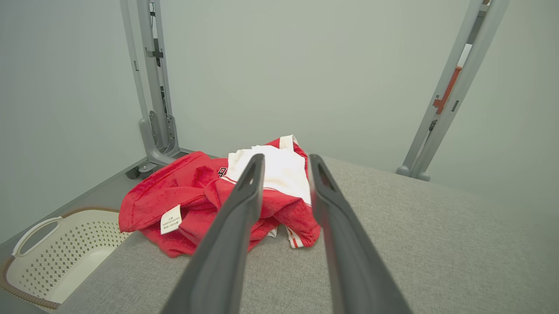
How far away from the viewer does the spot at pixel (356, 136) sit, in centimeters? 77.3 cm
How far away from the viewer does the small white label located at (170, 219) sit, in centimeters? 26.8 cm
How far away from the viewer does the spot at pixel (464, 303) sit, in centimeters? 23.2 cm
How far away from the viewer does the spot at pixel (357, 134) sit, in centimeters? 76.8 cm
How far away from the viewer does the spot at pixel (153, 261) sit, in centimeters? 25.6 cm
